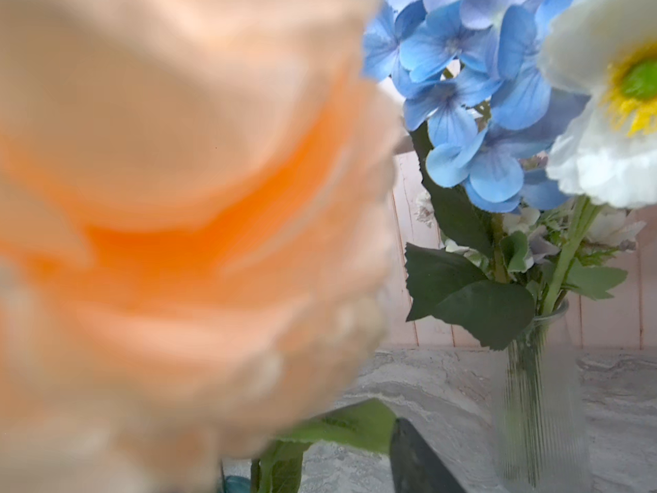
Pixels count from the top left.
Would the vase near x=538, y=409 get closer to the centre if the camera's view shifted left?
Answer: No
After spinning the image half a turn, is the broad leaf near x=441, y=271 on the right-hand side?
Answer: No
